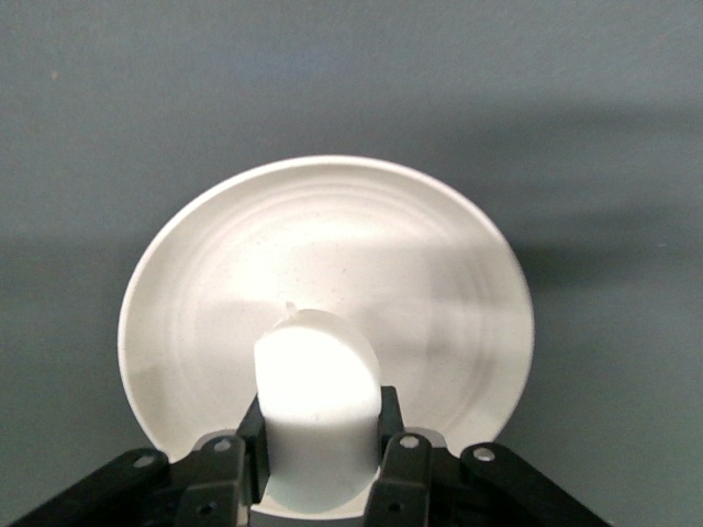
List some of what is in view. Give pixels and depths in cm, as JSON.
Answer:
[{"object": "smooth half-round bun", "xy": [316, 412], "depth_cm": 13.5}]

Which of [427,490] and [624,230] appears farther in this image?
[624,230]

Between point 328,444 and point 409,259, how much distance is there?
101 mm

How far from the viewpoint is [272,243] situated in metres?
0.20

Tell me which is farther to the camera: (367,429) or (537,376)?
(537,376)

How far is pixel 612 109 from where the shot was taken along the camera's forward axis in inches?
7.91

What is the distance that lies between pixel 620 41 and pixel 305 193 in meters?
0.16

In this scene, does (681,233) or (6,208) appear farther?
(681,233)

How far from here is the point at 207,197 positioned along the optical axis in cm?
17.7

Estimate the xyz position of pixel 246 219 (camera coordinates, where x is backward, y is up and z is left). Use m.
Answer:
(-0.194, 0.022, 0.049)

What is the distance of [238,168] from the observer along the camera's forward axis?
19.8 centimetres

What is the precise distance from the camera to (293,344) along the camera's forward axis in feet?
0.43

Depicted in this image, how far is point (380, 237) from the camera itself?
8.11 inches

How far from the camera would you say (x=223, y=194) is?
0.18 meters

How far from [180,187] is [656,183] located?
0.775 feet

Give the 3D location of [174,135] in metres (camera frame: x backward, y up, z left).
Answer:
(-0.191, 0.060, 0.082)

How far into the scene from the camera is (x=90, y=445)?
0.24 metres

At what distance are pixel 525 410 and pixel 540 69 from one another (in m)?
0.19
